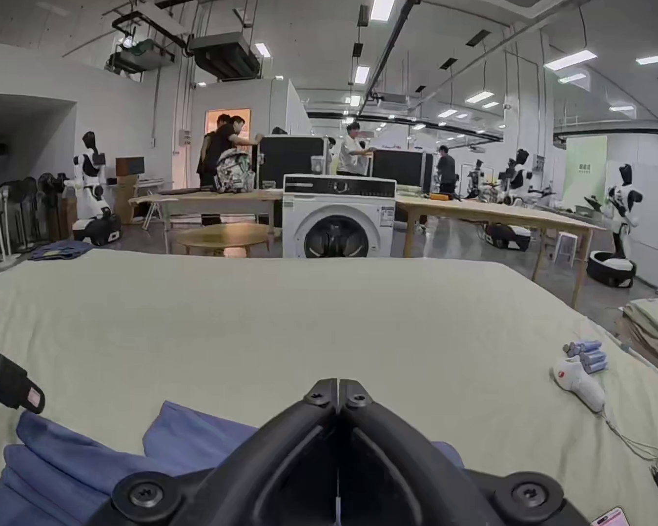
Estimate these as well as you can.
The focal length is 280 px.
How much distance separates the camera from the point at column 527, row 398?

Approximately 0.329 m

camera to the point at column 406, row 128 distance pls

Approximately 7.254 m

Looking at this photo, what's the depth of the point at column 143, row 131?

Approximately 4.874 m

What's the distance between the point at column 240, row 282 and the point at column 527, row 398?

Approximately 0.714 m

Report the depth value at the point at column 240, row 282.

Approximately 0.747 m

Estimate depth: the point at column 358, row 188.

Approximately 1.387 m

